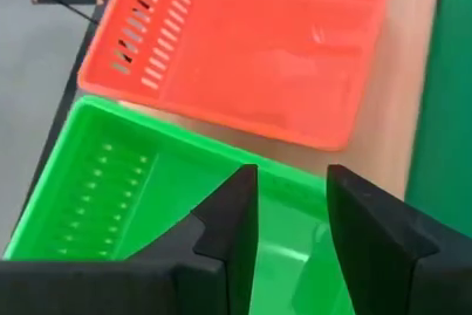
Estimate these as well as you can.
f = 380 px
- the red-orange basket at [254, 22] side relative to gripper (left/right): left
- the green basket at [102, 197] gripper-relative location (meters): left 0.09 / down 0.05 / forward 0.08
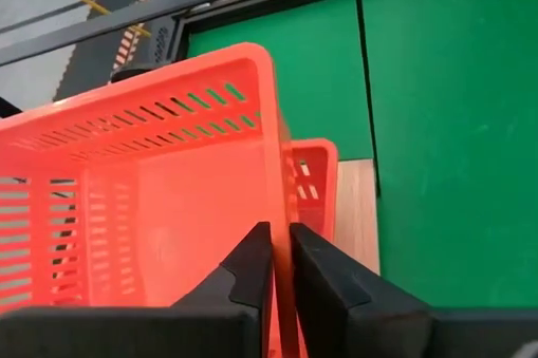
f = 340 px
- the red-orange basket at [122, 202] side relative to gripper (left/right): left
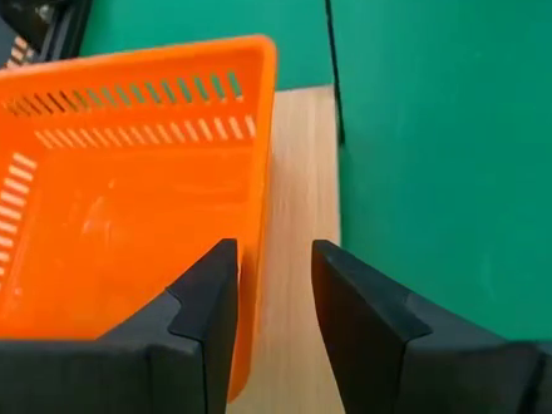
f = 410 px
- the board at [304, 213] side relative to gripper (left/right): right
